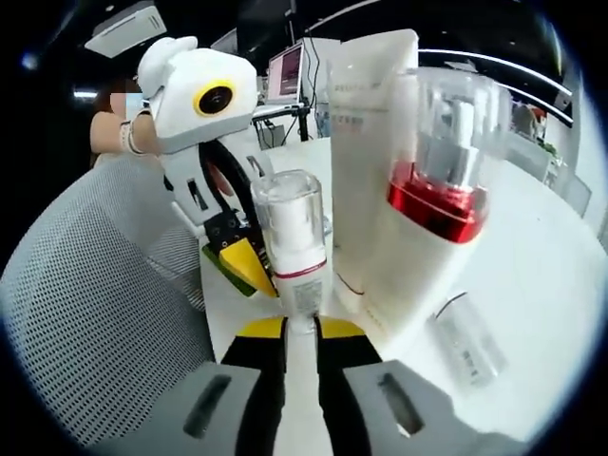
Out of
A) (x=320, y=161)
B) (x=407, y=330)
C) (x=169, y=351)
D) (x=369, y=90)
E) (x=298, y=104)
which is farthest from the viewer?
(x=298, y=104)

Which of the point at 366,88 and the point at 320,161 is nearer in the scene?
the point at 366,88

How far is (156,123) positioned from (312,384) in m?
0.202

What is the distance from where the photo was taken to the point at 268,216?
80mm

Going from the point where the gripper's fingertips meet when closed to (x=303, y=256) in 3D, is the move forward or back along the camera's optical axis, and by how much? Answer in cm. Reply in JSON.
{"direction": "back", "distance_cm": 4.2}

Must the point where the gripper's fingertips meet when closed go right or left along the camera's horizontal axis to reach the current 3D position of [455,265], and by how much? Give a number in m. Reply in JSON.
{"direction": "right", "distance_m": 0.045}

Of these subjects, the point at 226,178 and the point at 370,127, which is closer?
the point at 370,127

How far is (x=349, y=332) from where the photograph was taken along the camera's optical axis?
8.5cm

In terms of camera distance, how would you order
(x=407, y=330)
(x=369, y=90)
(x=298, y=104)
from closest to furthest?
1. (x=369, y=90)
2. (x=407, y=330)
3. (x=298, y=104)

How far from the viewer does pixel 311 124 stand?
2.006 meters

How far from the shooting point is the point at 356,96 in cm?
7.5

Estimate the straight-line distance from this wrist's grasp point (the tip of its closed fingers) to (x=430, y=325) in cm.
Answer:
10.1

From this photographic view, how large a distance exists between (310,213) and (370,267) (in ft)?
0.162

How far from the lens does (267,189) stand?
8.0 centimetres

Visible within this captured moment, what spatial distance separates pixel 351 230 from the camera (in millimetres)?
111

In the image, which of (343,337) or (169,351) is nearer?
(343,337)

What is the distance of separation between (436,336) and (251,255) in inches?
6.33

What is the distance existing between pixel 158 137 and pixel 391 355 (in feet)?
0.735

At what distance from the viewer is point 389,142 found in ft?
0.232

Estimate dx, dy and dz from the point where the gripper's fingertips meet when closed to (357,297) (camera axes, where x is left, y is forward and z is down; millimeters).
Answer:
(-27, 2, -6)

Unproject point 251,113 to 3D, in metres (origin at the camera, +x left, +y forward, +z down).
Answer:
(0.039, 0.130, -0.086)

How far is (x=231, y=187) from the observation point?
0.169m

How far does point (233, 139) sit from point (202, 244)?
0.535 ft

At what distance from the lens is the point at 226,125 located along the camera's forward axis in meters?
0.126

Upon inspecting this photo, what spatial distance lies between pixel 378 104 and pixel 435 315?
0.164 m

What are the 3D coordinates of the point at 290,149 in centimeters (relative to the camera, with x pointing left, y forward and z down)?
(3.7, 57.1, -23.4)

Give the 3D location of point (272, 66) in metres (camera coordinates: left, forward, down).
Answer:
(0.137, 0.684, -0.733)
